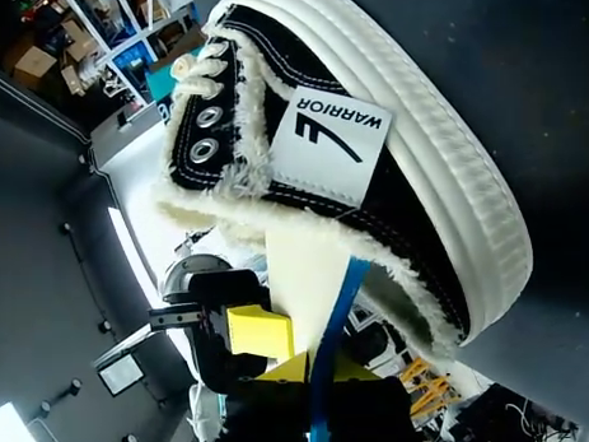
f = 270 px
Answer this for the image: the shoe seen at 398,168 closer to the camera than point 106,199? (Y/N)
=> Y
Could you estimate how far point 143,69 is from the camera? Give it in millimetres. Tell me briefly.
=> Point 143,69 sits 2376 millimetres from the camera.
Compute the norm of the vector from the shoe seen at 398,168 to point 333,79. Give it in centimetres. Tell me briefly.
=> Straight-line distance, the shoe seen at 398,168 to point 333,79: 4.2 centimetres.
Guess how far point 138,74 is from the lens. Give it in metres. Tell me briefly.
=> The range from the camera to point 138,74 is 2.391 metres.
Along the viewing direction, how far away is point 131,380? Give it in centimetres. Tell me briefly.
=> From where the picture was taken, point 131,380 is about 119.8 centimetres away.
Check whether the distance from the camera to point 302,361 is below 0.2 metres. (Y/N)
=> Y
